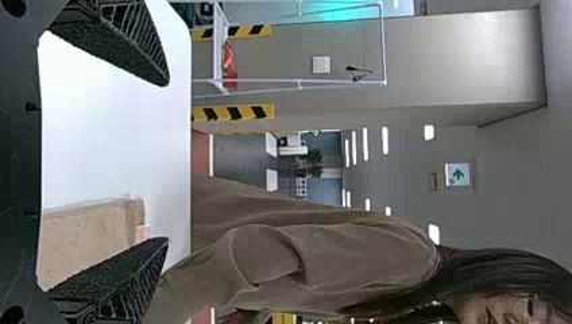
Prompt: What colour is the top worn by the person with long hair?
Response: The top is brown.

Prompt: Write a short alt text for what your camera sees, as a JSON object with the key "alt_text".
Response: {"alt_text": "Sideways view from a gripper camera of a long-haired person standing by a white surface in a large indoor space"}

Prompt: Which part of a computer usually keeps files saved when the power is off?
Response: The storage drive, such as an SSD.

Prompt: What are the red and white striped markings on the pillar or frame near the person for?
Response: The stripes are yellow and black, probably to warn of a hazard.

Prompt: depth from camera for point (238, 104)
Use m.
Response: 2.19 m.

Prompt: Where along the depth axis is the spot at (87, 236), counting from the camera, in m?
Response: 0.36 m.

